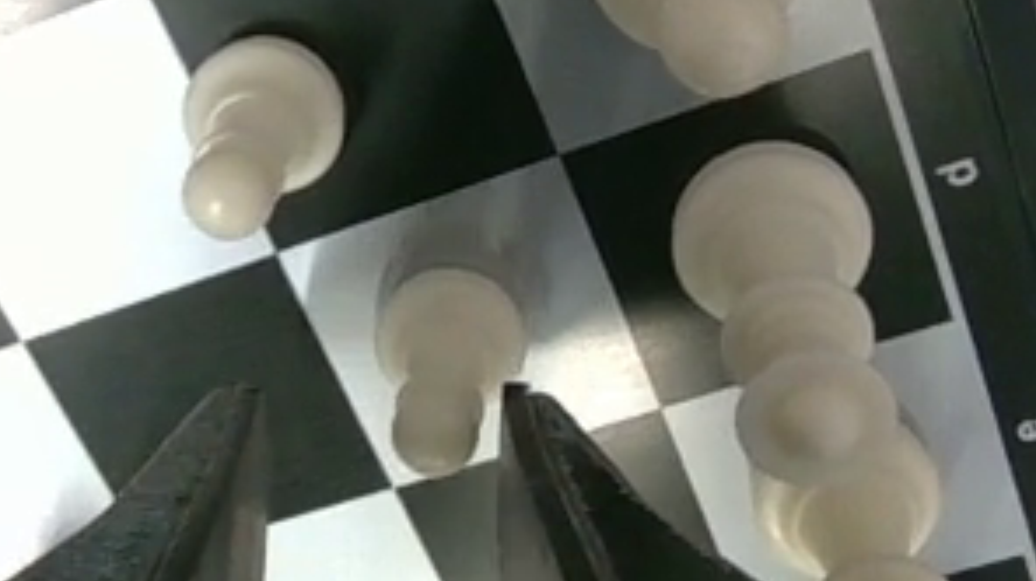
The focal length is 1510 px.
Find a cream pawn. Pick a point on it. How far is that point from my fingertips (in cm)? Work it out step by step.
Where the fingertips would meet: at (379, 426), depth ≈ 14.9 cm
Cream pawn: at (453, 358), depth ≈ 15.7 cm
Ahead = object depth − fingertip depth = 15.7 − 14.9 = 0.8 cm
Right of the fingertips ≈ 0.8 cm
Down from the fingertips ≈ -0.6 cm
Straight-line distance = √(ahead² + right² + down²) = √(0.8² + 0.8² + (-0.6)²) = 1.3 cm
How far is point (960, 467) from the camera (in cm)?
16.3
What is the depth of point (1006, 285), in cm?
15.3
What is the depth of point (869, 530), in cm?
15.1
